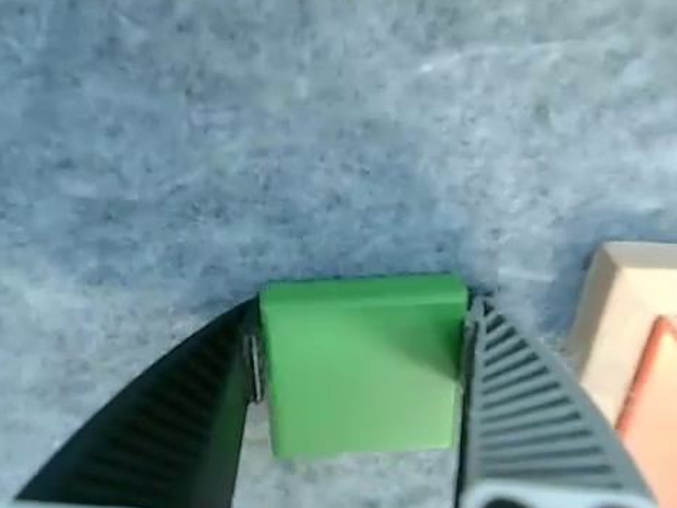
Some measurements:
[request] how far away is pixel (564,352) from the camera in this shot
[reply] 123 mm
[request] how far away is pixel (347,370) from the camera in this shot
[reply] 116 mm
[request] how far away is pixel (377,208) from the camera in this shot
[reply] 107 mm
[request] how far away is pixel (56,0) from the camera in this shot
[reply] 89 mm
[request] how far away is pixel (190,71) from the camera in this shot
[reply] 94 mm
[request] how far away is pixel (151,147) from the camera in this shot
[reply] 101 mm
